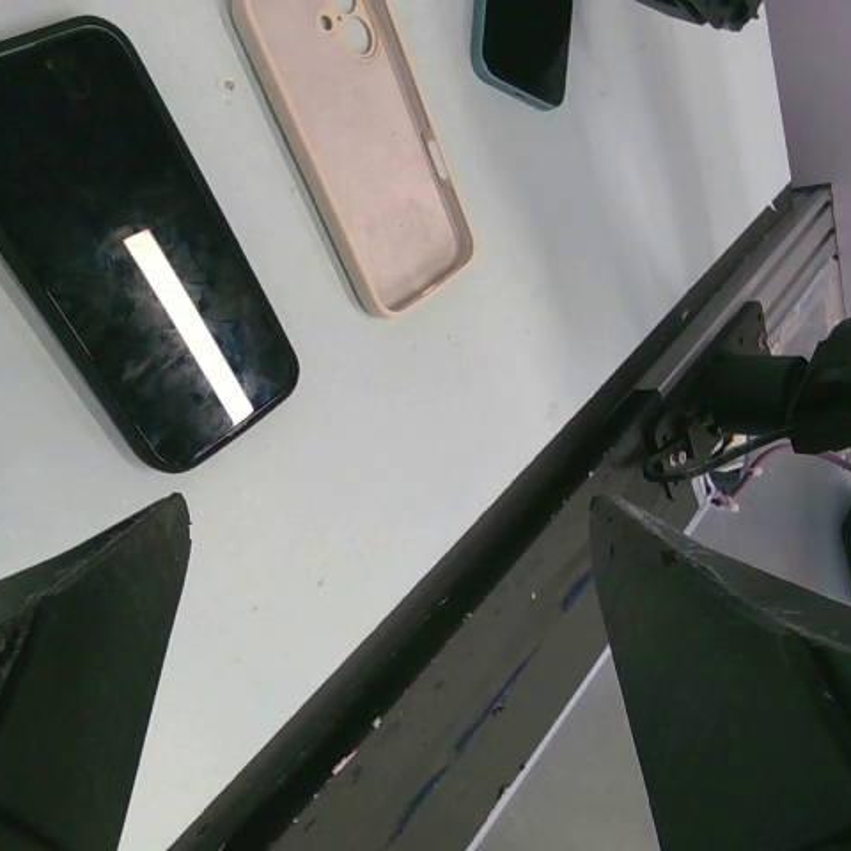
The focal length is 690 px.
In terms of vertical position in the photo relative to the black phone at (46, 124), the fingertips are further down.
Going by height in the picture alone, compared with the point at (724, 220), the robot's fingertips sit lower.
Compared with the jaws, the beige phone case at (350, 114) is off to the left.
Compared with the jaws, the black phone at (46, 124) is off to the left.
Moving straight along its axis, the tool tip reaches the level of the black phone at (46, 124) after 14 cm.
